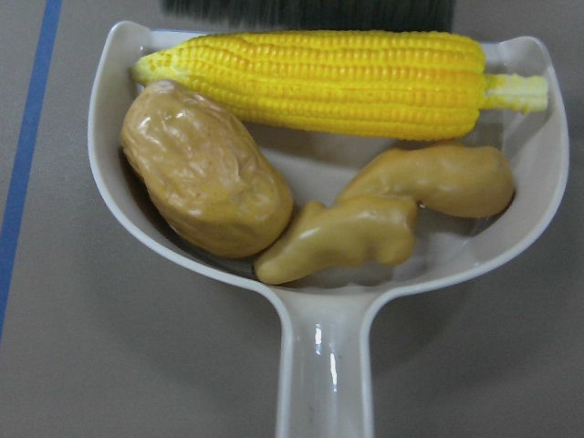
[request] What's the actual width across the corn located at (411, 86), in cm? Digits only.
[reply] 4.9
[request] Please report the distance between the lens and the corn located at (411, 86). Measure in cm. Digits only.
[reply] 20.0
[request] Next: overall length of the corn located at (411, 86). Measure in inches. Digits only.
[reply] 8.3
